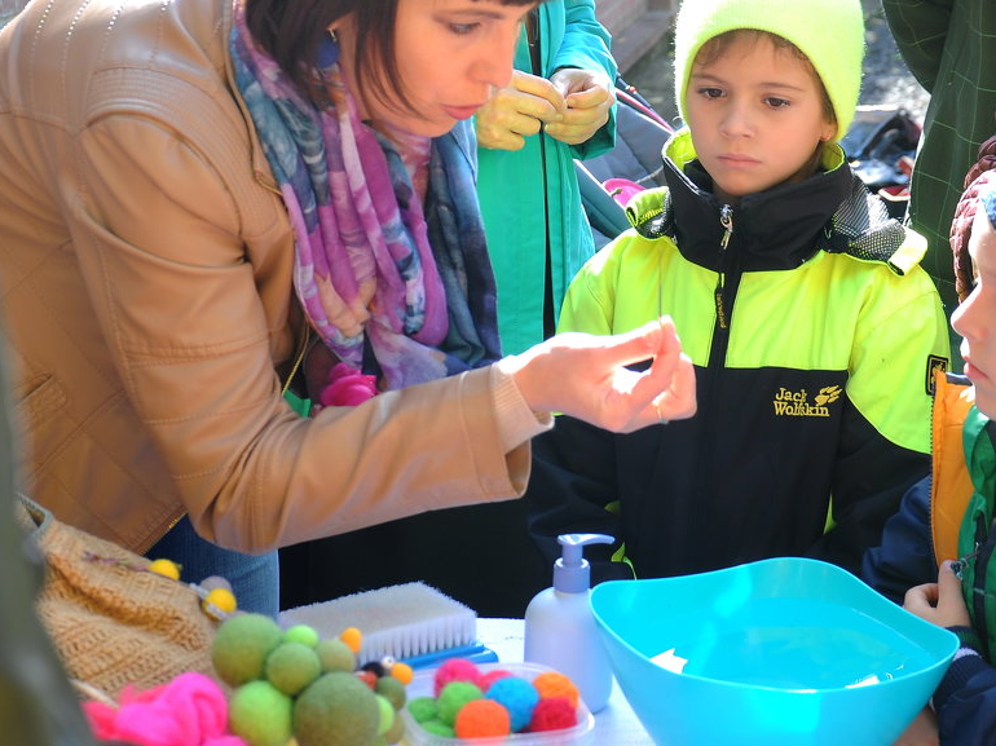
The direct distance between the green felted wool ball @ x=336, y=718 and the colorful patterned scarf @ x=371, y=225 works out to 0.68 meters.
Looking through the camera, the colorful patterned scarf is about 2.13 meters away.
The distance separating the blue plastic bowl @ x=770, y=675 and the white soap dispenser bottle @ x=569, y=623 is roughly 0.18 meters.
The distance between the lens and the blue plastic bowl is 1.90 meters.
The camera's distance to the white soap dispenser bottle @ x=569, y=623 is greater than its distance to the green felted wool ball @ x=336, y=718 by 0.36 meters.
The neon yellow knit hat @ x=779, y=1 lies at a distance from the spot at pixel x=719, y=705 of about 0.99 meters.
